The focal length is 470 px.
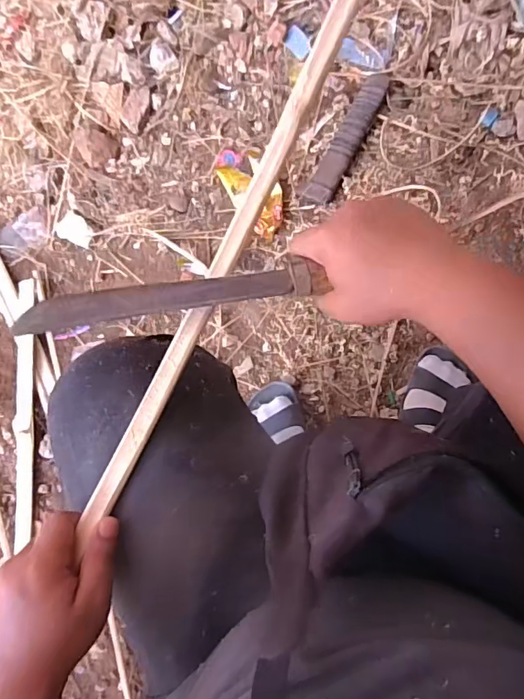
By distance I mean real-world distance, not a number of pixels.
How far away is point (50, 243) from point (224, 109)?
0.409m

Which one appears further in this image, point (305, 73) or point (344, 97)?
point (344, 97)

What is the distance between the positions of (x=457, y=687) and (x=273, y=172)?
381 millimetres

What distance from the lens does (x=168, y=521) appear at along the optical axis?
38.4cm

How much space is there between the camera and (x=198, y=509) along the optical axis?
391 mm

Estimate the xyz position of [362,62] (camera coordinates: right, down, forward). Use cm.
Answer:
(18.1, -48.9, 84.5)

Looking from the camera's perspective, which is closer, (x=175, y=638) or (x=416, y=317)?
(x=416, y=317)

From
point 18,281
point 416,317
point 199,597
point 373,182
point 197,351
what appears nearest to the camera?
point 416,317

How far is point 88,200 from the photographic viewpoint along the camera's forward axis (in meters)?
0.927

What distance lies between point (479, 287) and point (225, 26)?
0.837 meters

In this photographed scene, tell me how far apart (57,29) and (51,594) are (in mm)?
1036

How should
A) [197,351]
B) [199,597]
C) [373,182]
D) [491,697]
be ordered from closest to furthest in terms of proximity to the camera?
[491,697] < [199,597] < [197,351] < [373,182]

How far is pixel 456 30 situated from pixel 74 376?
805 mm

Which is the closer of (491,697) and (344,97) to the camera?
(491,697)

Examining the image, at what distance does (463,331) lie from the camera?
12.20 inches

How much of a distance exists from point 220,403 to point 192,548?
0.125 m

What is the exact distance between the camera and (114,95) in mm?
943

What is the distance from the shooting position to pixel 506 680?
24.8 centimetres

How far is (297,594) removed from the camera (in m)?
0.248

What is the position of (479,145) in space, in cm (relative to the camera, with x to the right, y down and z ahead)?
(36.9, -33.7, 79.2)

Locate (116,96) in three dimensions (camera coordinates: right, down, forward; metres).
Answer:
(-0.260, -0.459, 0.943)

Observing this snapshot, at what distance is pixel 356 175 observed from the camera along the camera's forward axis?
0.829m

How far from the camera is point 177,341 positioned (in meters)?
0.395
